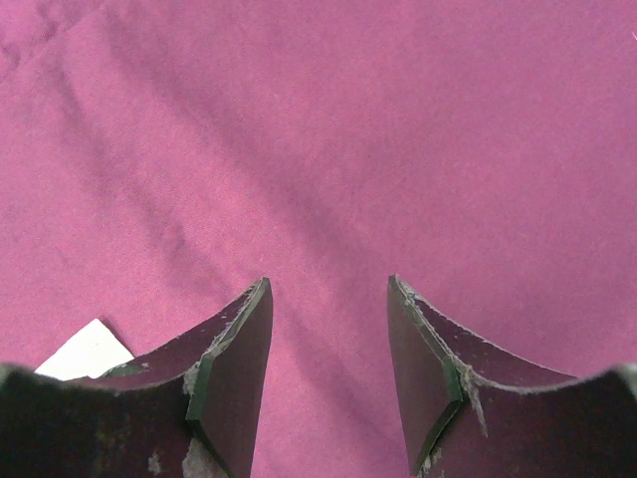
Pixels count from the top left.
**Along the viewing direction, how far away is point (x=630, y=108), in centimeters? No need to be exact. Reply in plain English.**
Relative to the camera, point (x=630, y=108) sits at a depth of 23 centimeters.

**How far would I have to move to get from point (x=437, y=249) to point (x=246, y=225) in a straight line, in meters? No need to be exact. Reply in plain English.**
The direct distance between point (x=437, y=249) and point (x=246, y=225) works out to 0.10 meters.

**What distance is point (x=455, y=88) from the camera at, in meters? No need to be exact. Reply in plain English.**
The distance between the lens and point (x=455, y=88) is 0.23 meters.

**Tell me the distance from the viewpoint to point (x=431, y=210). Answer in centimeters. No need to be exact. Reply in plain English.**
The camera sees point (x=431, y=210) at a depth of 22 centimeters.

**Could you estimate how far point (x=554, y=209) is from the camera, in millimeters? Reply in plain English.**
The range from the camera to point (x=554, y=209) is 220 millimeters.

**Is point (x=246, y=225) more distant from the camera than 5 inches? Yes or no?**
Yes

